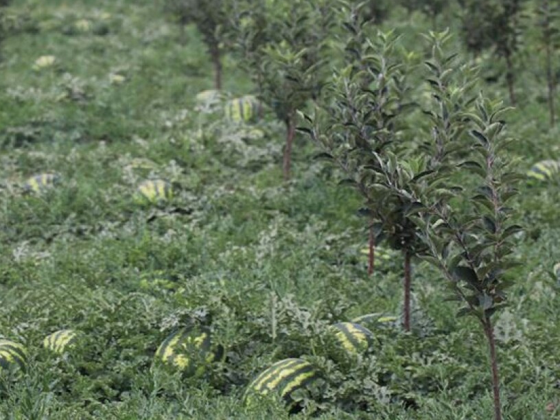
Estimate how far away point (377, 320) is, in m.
11.40
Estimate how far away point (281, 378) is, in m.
9.88
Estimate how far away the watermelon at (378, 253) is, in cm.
1410.9
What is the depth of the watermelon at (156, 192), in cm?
1650.0
